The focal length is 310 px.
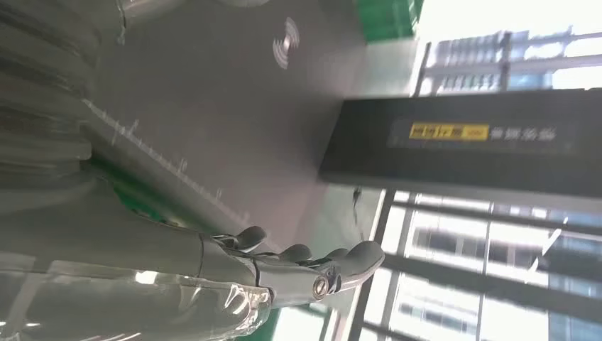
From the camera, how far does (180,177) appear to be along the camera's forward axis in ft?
0.86
